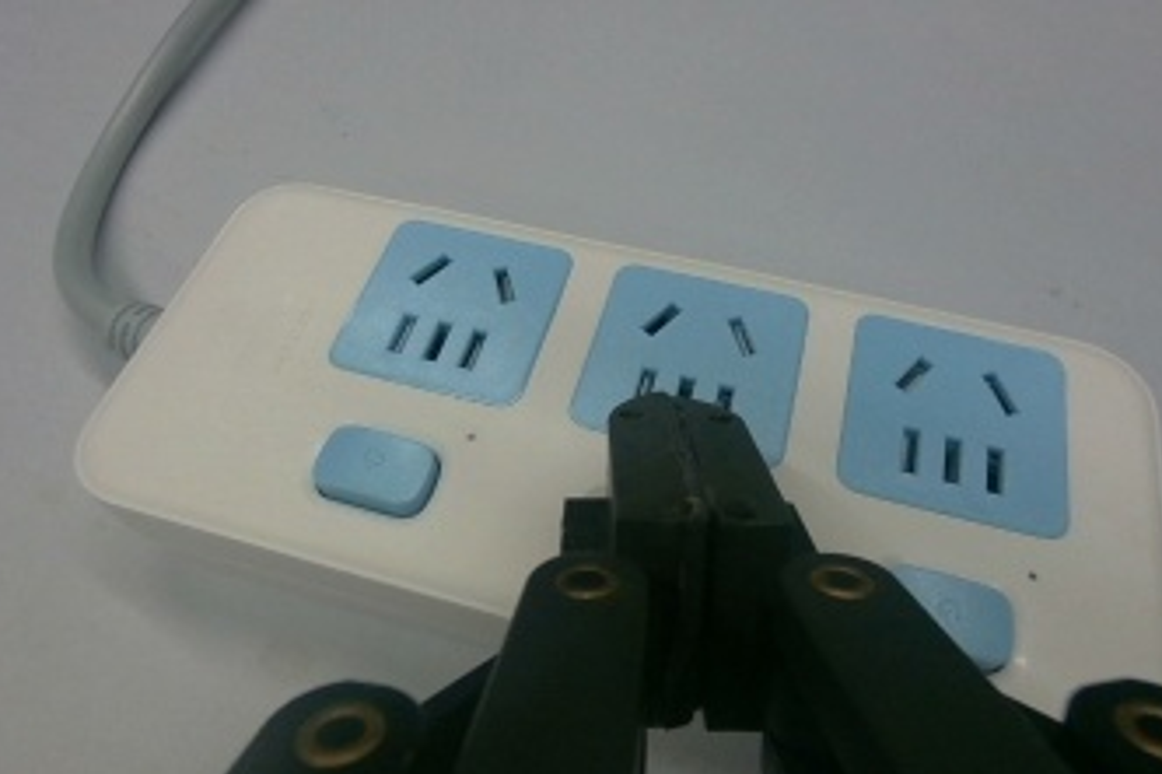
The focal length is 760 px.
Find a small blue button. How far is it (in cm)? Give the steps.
Location: (376, 467)
Endpoints: (321, 455), (433, 486)
Apparent span = sqrt((433 - 321)^2 + (486 - 455)^2) = 116 px
Actual span ≈ 1.8 cm
Distance = focal length * actual span / apparent span = 760 * 1.8 / 116 = 11.8 cm
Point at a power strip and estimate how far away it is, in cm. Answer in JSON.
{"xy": [376, 376], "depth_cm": 12.5}
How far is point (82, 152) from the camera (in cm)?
19.7
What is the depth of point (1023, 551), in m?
0.108
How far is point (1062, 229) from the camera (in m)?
0.178
